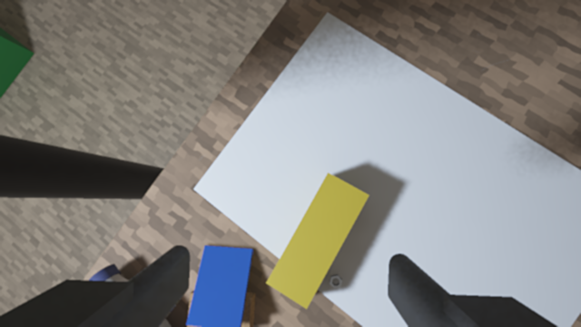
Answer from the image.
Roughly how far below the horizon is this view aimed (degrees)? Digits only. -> 80
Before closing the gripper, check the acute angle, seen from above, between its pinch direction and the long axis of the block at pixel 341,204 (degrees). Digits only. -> 62
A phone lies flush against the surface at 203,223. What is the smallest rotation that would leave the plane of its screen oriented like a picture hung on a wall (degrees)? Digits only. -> 90
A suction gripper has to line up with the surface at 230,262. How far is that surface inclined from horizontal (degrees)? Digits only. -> 23
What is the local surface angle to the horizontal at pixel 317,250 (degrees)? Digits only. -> 0
